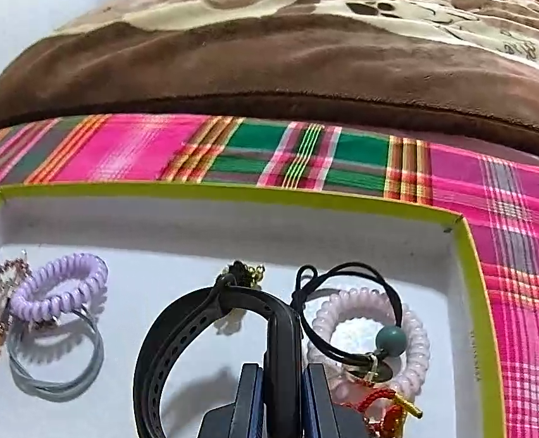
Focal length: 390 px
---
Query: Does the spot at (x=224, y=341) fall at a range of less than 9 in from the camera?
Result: Yep.
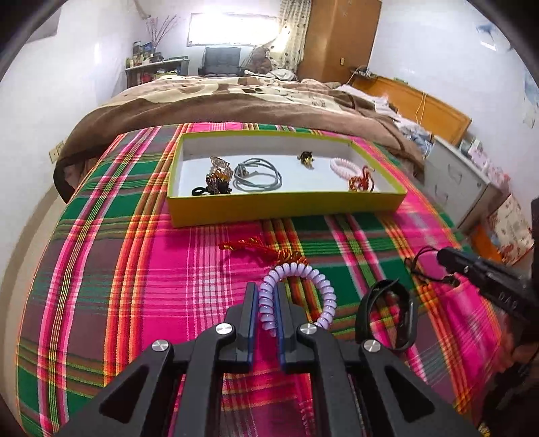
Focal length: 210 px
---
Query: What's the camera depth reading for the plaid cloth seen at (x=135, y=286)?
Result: 5.1 in.
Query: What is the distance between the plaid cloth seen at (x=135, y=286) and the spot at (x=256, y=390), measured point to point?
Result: ~4.4 in
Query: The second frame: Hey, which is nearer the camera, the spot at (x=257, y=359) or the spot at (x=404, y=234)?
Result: The nearer one is the spot at (x=257, y=359).
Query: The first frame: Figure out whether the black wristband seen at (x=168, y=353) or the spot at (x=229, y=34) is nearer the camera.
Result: The black wristband seen at (x=168, y=353).
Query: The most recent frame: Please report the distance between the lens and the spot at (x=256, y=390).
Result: Looks like 3.9 in.
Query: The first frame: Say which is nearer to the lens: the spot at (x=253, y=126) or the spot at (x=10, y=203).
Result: The nearer one is the spot at (x=10, y=203).
